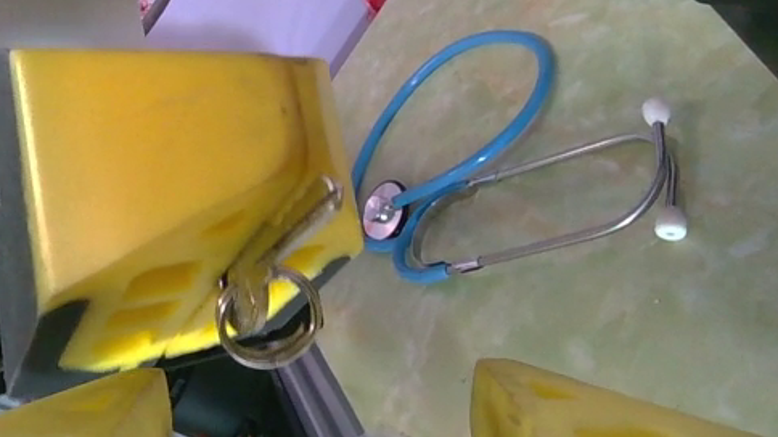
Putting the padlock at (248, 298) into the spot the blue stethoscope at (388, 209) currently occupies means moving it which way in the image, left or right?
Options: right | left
right
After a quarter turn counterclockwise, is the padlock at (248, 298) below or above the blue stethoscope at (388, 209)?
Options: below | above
below
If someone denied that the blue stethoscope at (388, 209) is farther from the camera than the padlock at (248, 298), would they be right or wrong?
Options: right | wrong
wrong
